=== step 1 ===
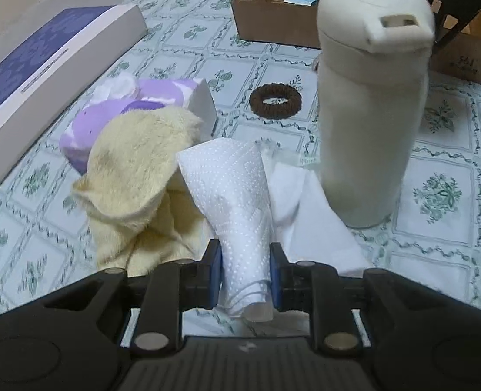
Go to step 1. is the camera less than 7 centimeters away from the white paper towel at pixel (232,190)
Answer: nope
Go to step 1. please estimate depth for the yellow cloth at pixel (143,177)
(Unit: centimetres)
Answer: 22.1 centimeters
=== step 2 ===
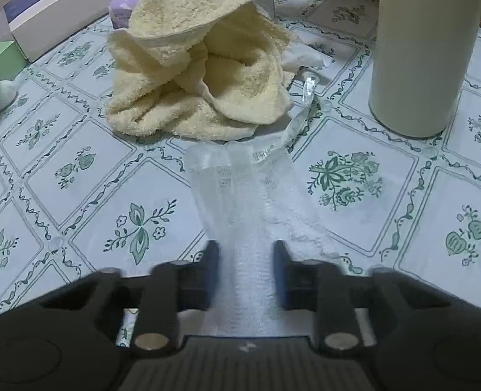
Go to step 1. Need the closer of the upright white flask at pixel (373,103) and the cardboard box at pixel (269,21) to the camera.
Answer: the upright white flask
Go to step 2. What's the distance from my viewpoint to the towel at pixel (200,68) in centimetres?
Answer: 21.4 centimeters
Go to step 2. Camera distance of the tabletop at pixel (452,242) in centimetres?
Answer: 15.5 centimeters
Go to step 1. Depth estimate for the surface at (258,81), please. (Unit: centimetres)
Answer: 36.1 centimeters
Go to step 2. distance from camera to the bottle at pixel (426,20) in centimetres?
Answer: 13.3 centimeters
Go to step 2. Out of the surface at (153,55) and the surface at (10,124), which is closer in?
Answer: the surface at (153,55)
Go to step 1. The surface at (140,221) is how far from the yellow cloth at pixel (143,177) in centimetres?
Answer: 3.0 centimeters
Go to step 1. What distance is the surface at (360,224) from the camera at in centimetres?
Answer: 24.4 centimeters
